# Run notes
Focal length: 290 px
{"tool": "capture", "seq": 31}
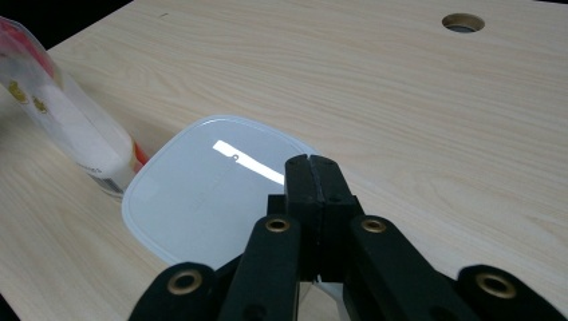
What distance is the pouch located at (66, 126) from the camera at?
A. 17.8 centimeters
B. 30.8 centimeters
A
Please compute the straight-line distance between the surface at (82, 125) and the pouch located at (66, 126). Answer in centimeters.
0.9 centimeters
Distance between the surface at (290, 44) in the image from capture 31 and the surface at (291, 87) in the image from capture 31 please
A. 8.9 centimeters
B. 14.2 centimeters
A
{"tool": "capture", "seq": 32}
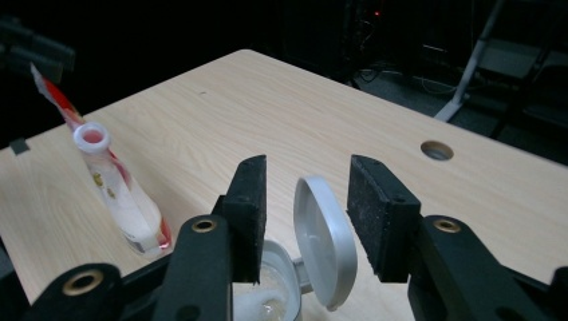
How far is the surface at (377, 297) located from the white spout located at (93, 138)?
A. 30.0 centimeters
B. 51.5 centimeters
A
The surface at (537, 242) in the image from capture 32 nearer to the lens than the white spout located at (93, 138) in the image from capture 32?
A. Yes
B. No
B
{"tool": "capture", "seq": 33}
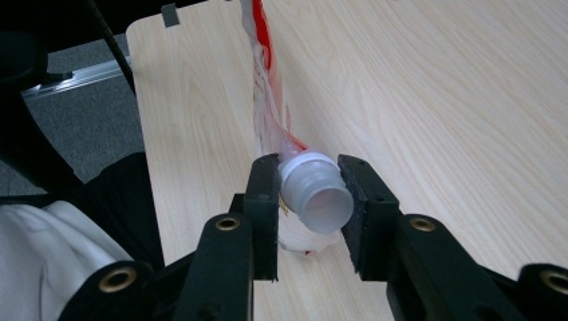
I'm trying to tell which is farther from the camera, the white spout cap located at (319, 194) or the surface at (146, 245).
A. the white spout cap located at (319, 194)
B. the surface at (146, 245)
B
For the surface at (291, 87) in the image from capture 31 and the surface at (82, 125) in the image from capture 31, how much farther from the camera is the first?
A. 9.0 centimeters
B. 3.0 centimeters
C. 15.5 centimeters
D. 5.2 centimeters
C
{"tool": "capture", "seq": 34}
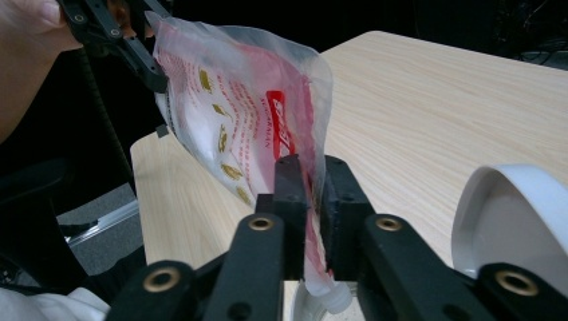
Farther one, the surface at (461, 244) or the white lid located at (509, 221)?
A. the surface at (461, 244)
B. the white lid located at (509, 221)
A
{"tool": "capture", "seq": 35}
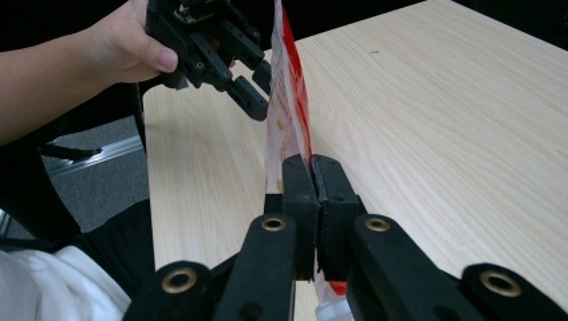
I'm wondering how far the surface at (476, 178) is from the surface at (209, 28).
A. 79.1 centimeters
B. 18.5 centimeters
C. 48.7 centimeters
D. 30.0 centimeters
D
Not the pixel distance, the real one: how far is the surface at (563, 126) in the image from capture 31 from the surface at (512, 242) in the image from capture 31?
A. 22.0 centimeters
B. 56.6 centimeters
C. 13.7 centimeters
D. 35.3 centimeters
C
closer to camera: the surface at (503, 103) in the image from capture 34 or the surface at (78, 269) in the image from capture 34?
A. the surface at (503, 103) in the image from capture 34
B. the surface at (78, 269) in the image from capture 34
A
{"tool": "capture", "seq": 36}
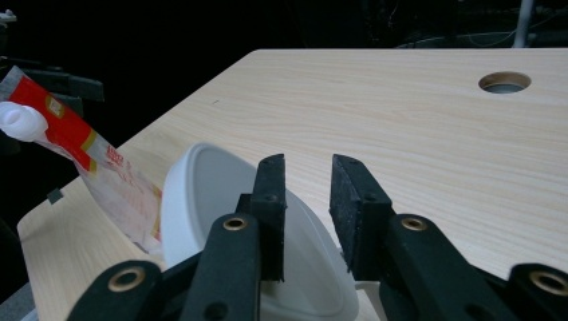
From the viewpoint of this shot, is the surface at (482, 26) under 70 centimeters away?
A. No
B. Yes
A
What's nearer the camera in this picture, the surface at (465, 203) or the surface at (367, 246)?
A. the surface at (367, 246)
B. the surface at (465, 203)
A
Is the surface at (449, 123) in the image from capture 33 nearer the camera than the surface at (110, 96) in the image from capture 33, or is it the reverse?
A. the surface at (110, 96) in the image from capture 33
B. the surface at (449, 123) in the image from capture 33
B
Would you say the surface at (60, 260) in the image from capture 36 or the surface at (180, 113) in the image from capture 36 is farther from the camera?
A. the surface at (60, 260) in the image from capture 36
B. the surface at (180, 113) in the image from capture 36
B
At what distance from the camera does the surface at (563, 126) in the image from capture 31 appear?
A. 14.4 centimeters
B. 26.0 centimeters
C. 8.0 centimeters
B
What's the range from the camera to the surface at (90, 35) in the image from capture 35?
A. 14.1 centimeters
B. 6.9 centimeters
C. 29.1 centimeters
C
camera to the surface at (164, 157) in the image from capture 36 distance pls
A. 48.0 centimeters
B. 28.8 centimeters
A
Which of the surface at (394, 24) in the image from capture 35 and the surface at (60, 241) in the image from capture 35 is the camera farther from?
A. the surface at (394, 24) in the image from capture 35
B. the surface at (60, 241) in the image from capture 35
A
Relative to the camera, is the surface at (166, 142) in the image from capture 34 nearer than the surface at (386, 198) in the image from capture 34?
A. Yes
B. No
B
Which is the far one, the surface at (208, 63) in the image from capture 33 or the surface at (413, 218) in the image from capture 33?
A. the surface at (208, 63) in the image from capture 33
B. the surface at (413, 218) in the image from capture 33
A
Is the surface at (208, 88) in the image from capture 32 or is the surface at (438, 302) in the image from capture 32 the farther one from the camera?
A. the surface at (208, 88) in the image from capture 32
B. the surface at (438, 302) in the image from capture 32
A
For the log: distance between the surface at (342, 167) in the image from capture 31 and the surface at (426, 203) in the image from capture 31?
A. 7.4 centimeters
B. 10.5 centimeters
A
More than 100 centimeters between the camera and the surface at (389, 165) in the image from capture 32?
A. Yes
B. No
B
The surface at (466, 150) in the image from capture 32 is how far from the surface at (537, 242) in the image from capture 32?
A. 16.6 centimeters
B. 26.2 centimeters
A
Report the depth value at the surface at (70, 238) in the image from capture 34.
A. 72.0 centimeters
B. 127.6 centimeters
B
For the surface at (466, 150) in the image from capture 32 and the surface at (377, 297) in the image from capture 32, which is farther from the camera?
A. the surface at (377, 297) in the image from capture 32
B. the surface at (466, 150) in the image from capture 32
B
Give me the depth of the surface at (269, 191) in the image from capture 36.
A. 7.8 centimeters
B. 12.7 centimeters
A
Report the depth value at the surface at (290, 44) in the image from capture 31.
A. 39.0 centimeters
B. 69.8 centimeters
A
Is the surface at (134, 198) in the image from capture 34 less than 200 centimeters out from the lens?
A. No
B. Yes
B
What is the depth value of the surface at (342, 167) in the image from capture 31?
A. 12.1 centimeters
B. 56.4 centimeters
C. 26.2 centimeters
C
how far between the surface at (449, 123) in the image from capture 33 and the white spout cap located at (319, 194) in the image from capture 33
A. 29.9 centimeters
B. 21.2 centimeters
A
